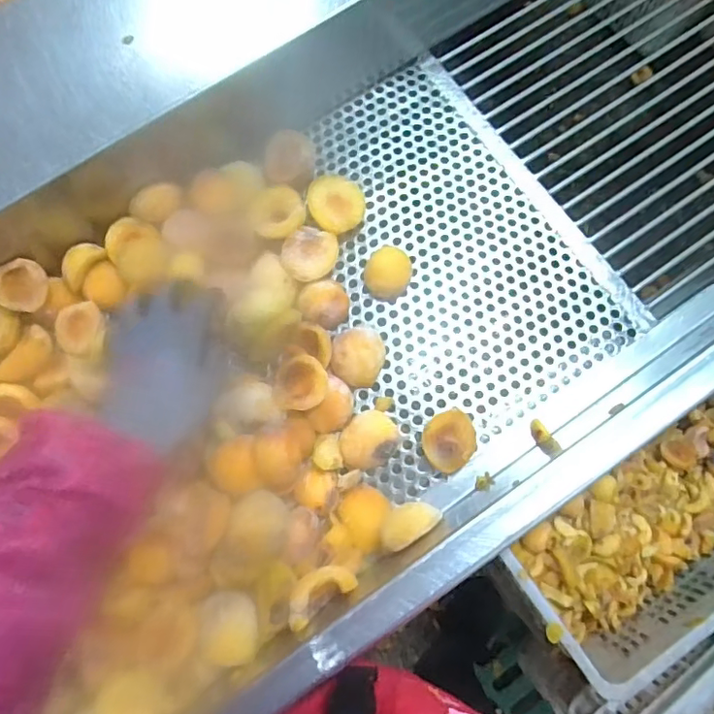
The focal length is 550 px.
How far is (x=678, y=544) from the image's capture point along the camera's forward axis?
91.5 centimetres

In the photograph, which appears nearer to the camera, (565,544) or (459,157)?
(459,157)

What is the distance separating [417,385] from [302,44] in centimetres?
43.4

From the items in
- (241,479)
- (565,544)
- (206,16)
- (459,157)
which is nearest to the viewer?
(241,479)

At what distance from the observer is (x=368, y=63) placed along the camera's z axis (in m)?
0.669

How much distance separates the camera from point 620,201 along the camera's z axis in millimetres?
626

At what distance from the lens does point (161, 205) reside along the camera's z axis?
60.1cm

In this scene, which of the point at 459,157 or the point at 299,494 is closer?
the point at 299,494

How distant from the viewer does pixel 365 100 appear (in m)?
0.655

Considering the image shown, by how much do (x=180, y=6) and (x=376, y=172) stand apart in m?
0.254

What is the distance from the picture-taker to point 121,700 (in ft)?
1.578

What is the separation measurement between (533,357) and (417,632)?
36.87 inches

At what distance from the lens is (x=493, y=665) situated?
50.13 inches

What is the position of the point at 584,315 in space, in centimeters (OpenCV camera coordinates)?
(24.4, -4.4, 59.2)

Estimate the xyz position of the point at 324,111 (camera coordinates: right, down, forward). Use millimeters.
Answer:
(-38, -289, 647)

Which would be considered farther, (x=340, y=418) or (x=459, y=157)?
(x=459, y=157)

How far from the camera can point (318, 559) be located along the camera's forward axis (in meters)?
0.517

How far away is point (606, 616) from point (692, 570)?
0.520 feet

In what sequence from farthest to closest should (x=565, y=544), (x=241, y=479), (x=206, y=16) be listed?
(x=565, y=544), (x=206, y=16), (x=241, y=479)

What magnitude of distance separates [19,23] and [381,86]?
38.3cm

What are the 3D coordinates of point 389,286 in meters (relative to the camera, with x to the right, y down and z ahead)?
(0.035, -0.075, 0.591)

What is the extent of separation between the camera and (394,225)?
0.613 metres

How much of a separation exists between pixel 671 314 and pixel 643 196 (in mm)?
144
